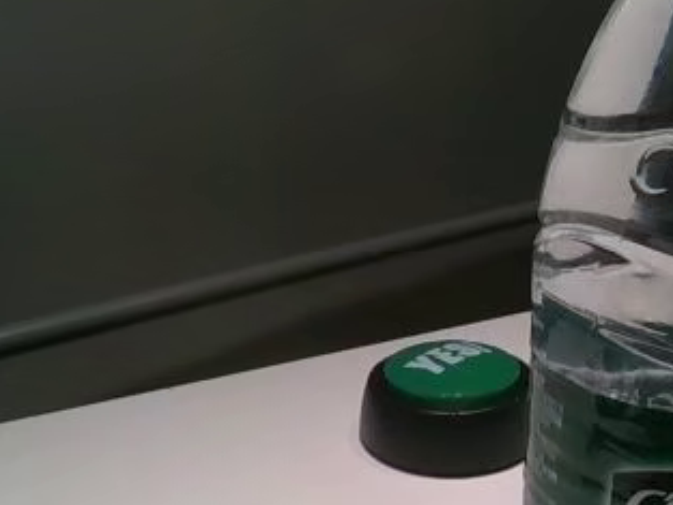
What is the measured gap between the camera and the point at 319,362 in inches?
19.69

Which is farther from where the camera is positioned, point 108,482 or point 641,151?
point 108,482

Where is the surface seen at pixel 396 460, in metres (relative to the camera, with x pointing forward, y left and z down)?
(0.377, -0.027, 0.095)

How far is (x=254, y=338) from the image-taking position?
105.8 cm

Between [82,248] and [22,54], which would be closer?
[22,54]

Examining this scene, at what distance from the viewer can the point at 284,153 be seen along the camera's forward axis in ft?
3.310

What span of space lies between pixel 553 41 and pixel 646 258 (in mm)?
1089

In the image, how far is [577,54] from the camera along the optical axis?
120.6 cm

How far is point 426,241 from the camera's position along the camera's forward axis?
873 millimetres

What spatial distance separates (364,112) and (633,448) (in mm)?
908

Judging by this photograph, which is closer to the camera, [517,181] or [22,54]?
[22,54]

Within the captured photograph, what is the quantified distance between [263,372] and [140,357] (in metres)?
0.532

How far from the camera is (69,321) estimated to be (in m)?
0.701

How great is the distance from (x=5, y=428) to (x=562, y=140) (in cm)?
36.1

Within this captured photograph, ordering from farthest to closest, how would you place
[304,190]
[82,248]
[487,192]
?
1. [487,192]
2. [304,190]
3. [82,248]

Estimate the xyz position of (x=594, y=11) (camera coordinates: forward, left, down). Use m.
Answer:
(1.207, -0.368, -0.342)

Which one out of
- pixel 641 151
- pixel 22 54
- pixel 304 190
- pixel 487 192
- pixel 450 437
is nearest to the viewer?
pixel 641 151

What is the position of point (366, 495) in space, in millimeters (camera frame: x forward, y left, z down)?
(361, -13, 106)

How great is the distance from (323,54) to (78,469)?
2.288 feet

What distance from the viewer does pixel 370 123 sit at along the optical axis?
3.480ft

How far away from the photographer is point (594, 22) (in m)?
1.211

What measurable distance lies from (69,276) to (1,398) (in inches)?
5.85

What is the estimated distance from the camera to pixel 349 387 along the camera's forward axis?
46.6 cm
